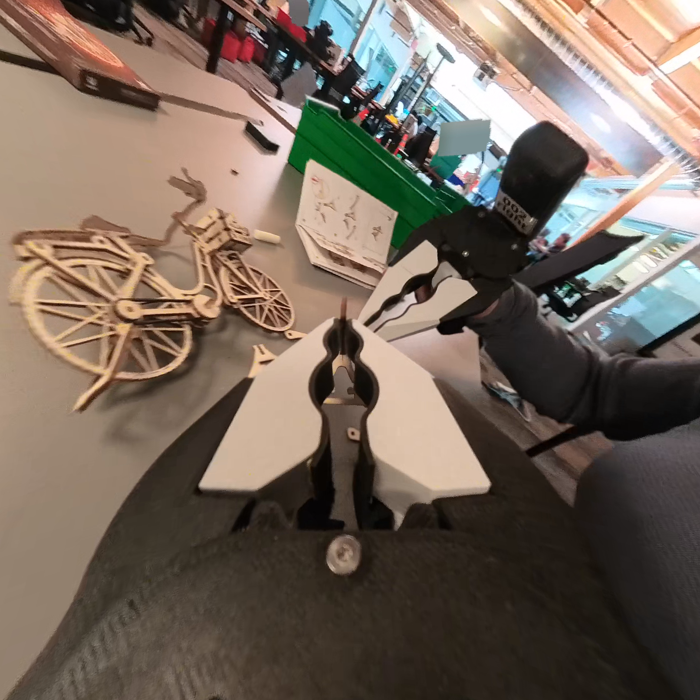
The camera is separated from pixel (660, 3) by 133 inches.
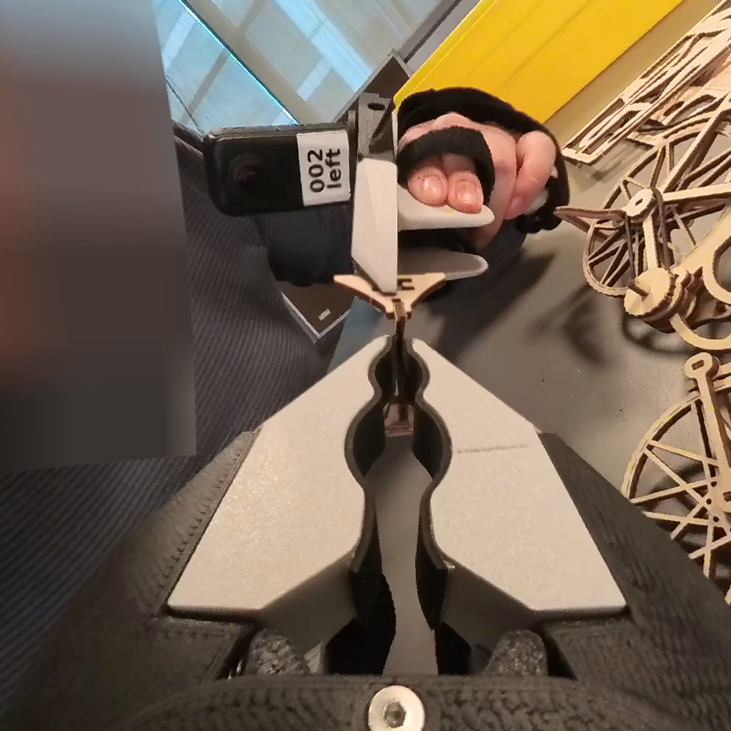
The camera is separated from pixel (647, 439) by 5 inches.
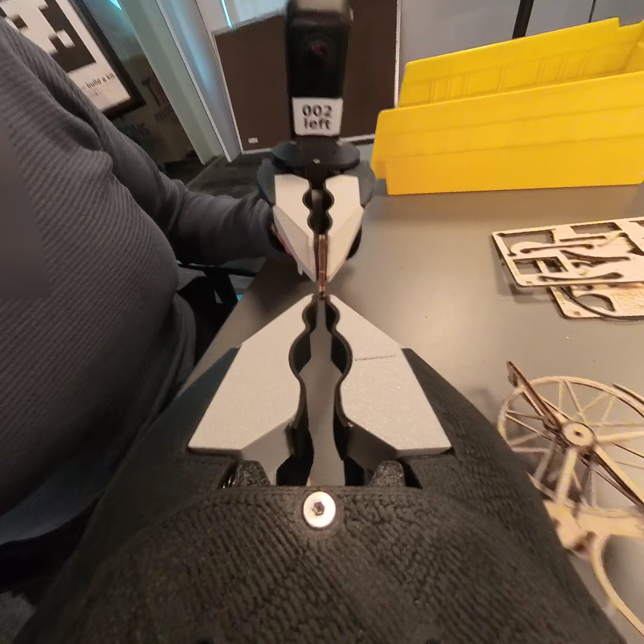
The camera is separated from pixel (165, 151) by 108 inches.
